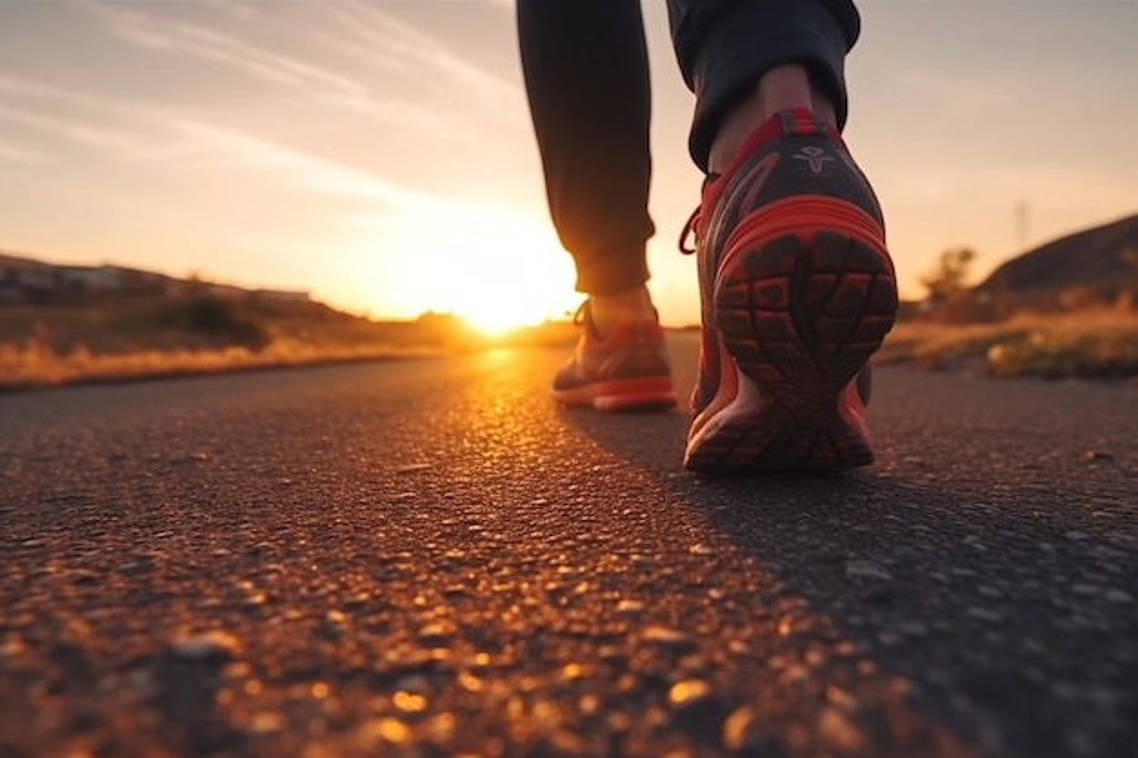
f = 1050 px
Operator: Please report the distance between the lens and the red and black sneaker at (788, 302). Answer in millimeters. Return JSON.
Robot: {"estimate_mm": 587}
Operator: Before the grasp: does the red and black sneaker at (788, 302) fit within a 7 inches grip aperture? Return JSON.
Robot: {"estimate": true}
